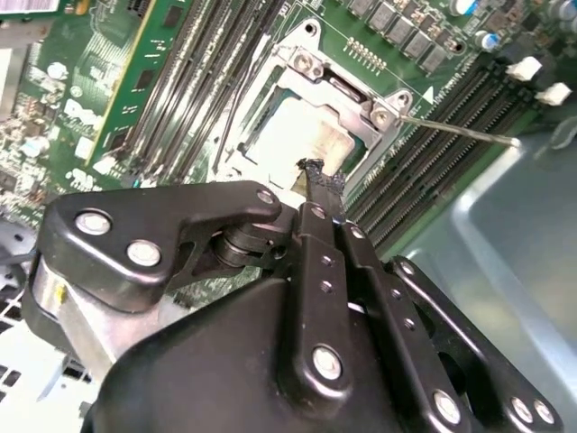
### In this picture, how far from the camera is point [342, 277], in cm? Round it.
It's roughly 9 cm from the lens.

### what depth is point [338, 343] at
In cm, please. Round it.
Estimated at 7 cm.

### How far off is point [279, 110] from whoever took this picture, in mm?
It's roughly 173 mm from the lens.

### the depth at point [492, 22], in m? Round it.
Point [492, 22] sits about 0.16 m away.

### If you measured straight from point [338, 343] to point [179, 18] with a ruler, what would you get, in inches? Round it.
Estimated: 6 in.

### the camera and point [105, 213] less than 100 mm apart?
Yes.

